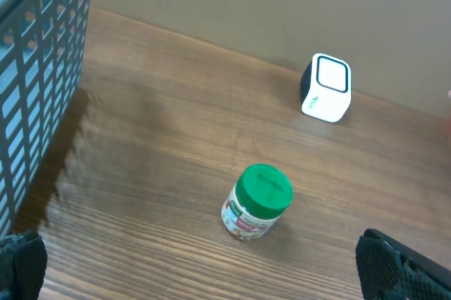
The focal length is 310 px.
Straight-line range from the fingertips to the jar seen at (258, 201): 10.5 inches.
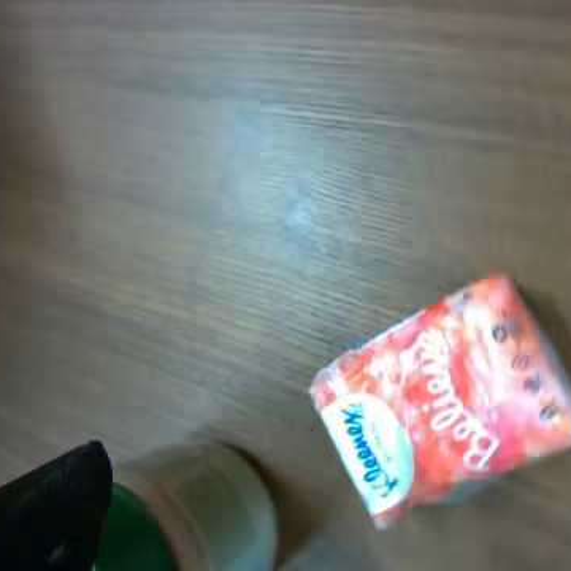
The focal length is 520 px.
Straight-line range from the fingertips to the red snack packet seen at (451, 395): 2.5 inches.
